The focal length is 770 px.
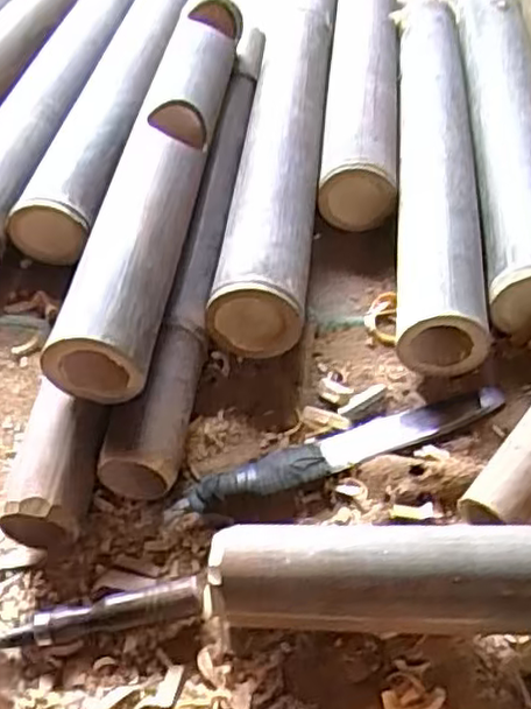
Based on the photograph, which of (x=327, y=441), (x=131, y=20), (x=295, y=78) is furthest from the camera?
(x=131, y=20)

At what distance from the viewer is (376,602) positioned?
0.45 metres

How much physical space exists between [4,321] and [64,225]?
0.340 ft

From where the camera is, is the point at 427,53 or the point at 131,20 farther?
the point at 131,20

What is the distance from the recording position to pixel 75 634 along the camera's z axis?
504 mm

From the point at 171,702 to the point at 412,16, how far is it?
0.78 metres

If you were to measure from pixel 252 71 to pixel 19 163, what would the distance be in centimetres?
27.9

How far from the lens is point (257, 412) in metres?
0.62

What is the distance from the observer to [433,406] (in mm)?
611

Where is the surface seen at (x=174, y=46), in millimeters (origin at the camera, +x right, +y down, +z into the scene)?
(-97, -326, 805)

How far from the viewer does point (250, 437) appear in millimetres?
609

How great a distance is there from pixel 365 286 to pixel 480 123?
22.0cm

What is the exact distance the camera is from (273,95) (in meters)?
0.81

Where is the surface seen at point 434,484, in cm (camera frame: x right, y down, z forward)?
(12.2, 9.3, 55.1)

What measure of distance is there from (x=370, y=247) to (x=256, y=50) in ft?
1.09

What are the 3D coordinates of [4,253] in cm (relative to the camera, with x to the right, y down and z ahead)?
(-24.7, -9.5, 72.5)

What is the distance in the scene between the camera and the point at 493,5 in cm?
87.3

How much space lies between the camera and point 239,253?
65.1cm

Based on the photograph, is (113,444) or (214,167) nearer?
(113,444)

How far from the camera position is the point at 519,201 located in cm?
66.0

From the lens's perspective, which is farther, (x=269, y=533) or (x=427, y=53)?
(x=427, y=53)

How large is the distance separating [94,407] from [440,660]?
11.71 inches

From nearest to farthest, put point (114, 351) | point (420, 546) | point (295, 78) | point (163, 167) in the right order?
point (420, 546) → point (114, 351) → point (163, 167) → point (295, 78)
